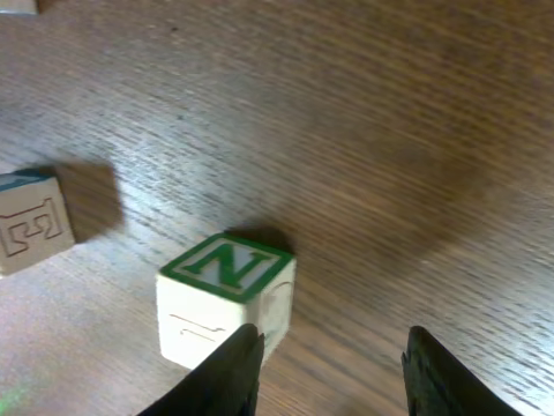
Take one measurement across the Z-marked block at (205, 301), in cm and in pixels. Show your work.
True size ≈ 4.0 cm
Endpoints: (157, 301), (291, 301)
Apparent size = 291 − 157 = 134 px
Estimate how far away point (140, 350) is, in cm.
16.7
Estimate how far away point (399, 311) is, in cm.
11.4
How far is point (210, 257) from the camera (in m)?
0.113
